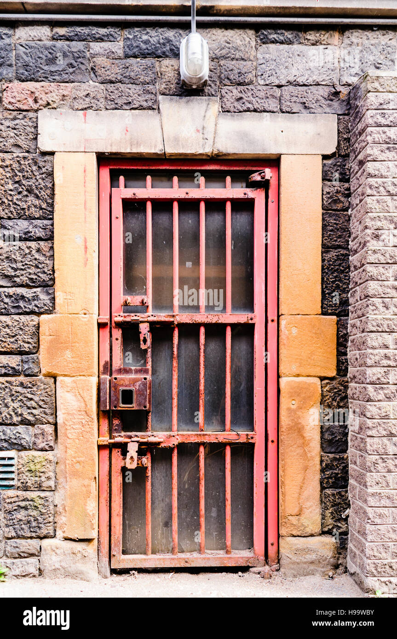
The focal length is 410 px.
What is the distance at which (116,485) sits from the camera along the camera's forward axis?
8.33 feet

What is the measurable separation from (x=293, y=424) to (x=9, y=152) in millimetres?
2413

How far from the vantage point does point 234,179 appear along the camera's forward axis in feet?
8.70

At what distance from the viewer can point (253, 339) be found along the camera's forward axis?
262cm

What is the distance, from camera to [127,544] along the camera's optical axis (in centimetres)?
258

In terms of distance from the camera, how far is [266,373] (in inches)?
102

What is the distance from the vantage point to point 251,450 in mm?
2594

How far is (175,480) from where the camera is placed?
255 cm

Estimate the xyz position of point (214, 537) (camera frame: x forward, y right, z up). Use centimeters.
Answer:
(258, 10, -139)

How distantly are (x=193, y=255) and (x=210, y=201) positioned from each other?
368 mm

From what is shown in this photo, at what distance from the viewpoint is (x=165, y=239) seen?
2.63 m

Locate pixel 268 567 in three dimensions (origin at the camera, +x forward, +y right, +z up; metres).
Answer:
(2.54, 0.44, -1.55)

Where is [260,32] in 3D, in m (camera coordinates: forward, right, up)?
(2.55, 0.39, 1.80)

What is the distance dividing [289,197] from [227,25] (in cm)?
115

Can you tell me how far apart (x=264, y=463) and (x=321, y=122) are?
2155mm

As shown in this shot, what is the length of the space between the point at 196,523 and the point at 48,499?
921mm

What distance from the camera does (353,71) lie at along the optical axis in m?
2.55

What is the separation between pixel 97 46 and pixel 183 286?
1.57 meters
